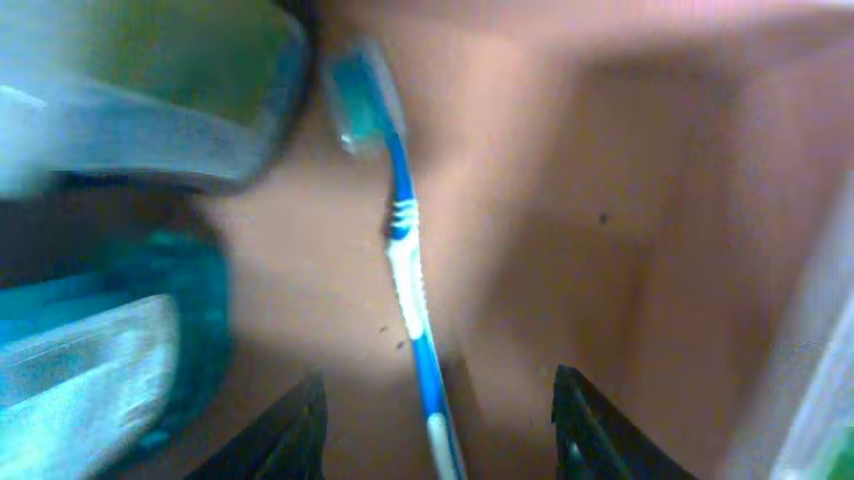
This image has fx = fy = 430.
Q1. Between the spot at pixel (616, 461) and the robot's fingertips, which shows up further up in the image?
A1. the robot's fingertips

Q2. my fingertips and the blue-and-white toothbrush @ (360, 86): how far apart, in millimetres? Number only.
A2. 112

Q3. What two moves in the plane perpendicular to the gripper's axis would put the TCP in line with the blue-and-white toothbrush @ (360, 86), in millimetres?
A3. left by 23 / up by 56

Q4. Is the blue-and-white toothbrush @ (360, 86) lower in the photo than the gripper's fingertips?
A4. no

